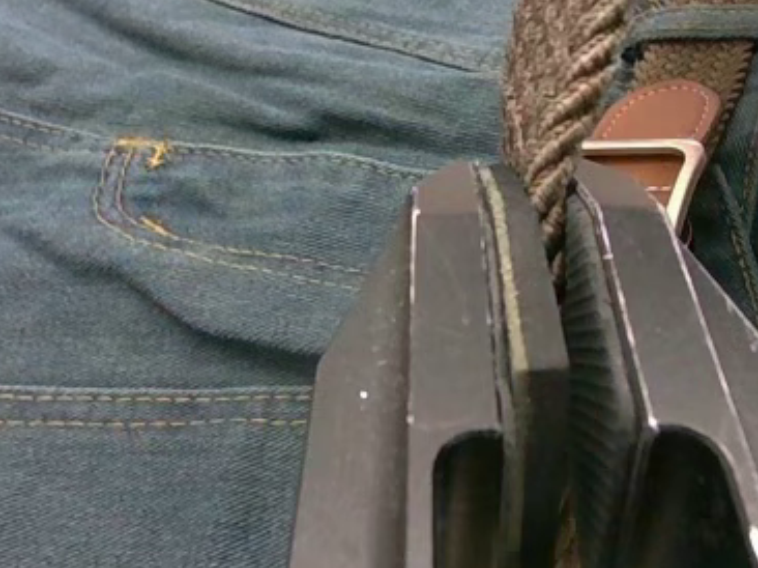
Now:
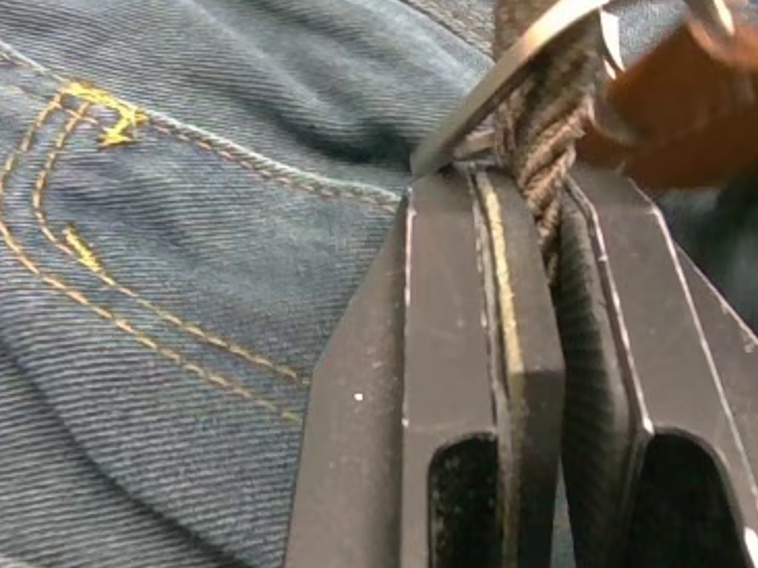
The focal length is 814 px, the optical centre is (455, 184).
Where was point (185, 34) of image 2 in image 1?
[181, 93]
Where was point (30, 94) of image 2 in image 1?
[95, 151]
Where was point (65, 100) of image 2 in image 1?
[118, 149]
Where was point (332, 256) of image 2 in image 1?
[304, 191]
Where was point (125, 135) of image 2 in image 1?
[161, 160]
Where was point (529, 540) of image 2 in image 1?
on the gripper
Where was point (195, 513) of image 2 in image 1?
[259, 335]
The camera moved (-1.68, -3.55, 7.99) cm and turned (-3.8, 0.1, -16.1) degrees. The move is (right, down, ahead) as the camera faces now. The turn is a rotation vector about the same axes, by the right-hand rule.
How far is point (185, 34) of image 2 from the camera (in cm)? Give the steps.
Match in image 1: (181, 93)
Lens distortion: small
Corrected for the turn = (181, 93) rotated by (3.8, -0.1, 16.1) degrees = (220, -35)
Parallax in y = -35 - 34 = -69 px
Pixels from centre = -35 - 184 = -219 px
Depth = (focal length * move down - pixels from centre * move ahead) / parallax = (814 * (-3.55) - (-219) * 7.99) / (-69) = (-2889.7 - (-1749.81)) / (-69) = -1139.89 / (-69) = 16.5 cm
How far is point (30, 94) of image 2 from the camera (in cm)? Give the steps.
Match in image 1: (95, 151)
Lens distortion: small
Corrected for the turn = (95, 151) rotated by (3.8, -0.1, 16.1) degrees = (121, -3)
Parallax in y = -3 - 94 = -97 px
Pixels from centre = -3 - 184 = -187 px
Depth = (focal length * move down - pixels from centre * move ahead) / parallax = (814 * (-3.55) - (-187) * 7.99) / (-97) = (-2889.7 - (-1494.13)) / (-97) = -1395.57 / (-97) = 14.4 cm
